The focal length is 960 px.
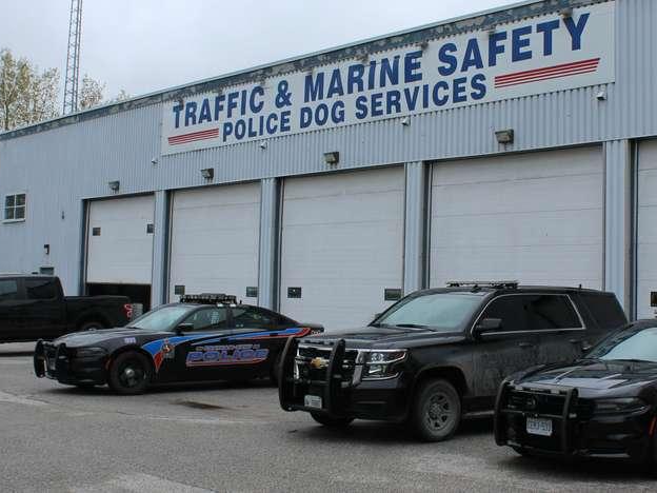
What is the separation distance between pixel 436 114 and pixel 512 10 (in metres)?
2.58

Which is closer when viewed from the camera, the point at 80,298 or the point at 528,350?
the point at 528,350

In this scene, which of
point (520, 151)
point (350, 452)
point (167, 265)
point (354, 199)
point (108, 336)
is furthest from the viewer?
point (167, 265)

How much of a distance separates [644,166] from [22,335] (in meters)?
13.6

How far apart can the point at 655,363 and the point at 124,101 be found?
21659 mm

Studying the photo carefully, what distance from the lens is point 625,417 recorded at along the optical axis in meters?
7.95

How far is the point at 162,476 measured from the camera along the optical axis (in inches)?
325

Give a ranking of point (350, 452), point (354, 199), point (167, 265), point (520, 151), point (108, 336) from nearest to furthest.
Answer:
point (350, 452)
point (108, 336)
point (520, 151)
point (354, 199)
point (167, 265)

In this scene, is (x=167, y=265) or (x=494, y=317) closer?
(x=494, y=317)

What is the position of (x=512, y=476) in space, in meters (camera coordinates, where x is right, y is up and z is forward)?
(1.59, -2.00, 8.25)

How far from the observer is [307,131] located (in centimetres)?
2207

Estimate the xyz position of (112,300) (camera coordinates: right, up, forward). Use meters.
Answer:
(-4.94, -1.24, 22.42)

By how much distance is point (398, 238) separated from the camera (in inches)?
783

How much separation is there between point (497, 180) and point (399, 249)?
2.74 m

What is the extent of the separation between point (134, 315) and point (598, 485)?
59.7 ft

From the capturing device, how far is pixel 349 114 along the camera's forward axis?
69.0ft

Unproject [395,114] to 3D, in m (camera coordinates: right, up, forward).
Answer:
(1.40, 2.75, 19.98)

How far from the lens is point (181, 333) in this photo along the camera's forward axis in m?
15.0

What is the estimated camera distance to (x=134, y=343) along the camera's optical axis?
14.5m

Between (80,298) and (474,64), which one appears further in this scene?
(80,298)

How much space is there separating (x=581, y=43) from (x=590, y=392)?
9.91 metres

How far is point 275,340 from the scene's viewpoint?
15.8m

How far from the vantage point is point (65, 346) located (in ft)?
47.3
